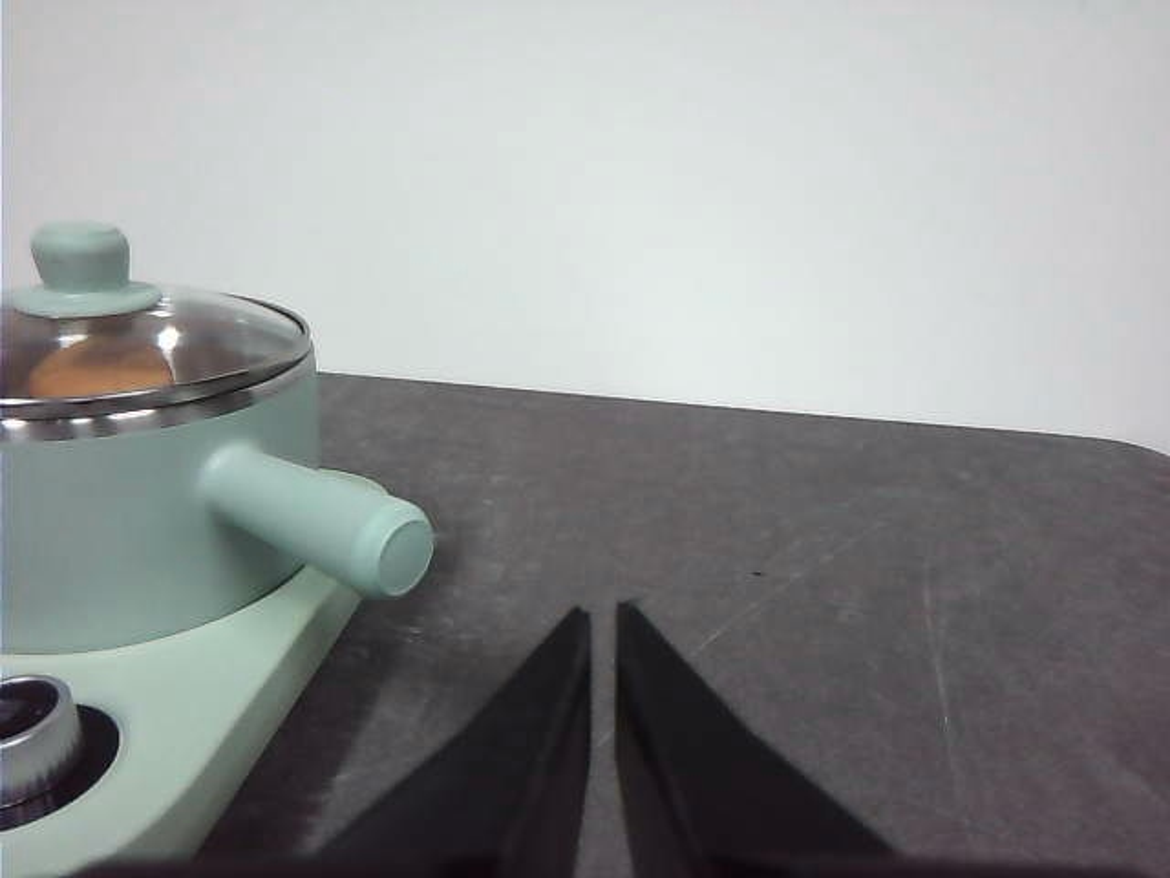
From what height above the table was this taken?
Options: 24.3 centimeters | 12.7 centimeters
24.3 centimeters
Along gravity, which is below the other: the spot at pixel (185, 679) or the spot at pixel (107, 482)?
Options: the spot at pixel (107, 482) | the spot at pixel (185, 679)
the spot at pixel (185, 679)
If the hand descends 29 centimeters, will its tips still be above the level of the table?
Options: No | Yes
No
